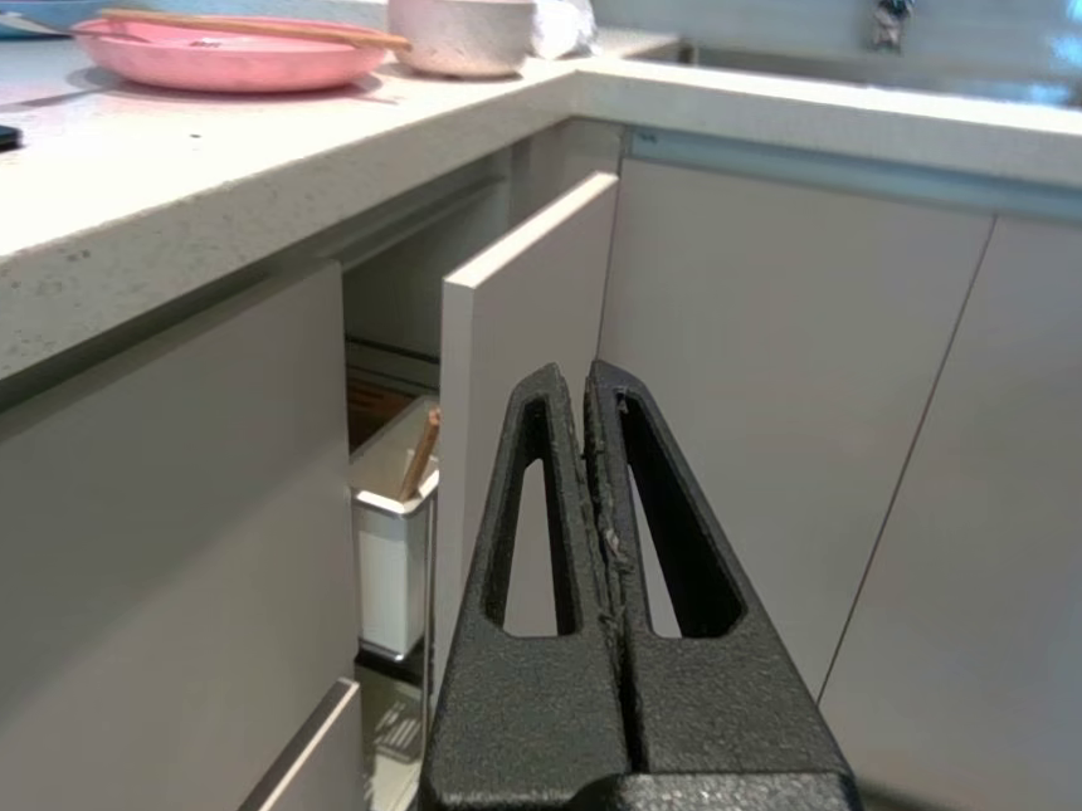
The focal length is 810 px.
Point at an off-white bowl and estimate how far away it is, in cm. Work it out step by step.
Location: (462, 24)
Edges: (390, 27), (532, 38)
Size in pixels = √((532 − 390)² + (38 − 27)²) = 142 px
True size ≈ 10.7 cm
Distance from the camera = focal length × true size ÷ size in pixels = 810 × 10.7 ÷ 142 = 61.0 cm
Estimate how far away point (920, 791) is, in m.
0.94
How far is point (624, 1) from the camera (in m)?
1.27
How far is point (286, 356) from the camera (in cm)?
45.9
